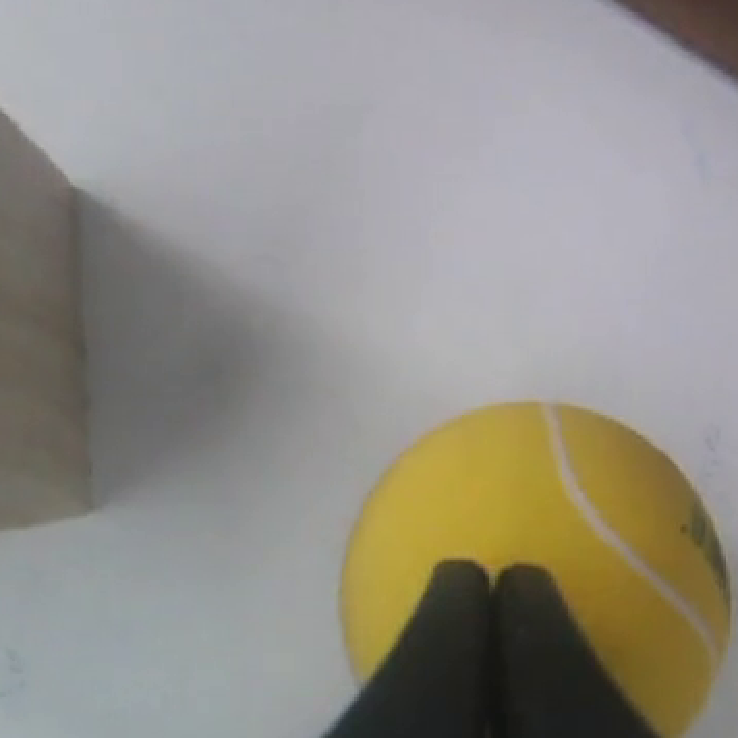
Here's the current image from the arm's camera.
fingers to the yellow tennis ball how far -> 20 mm away.
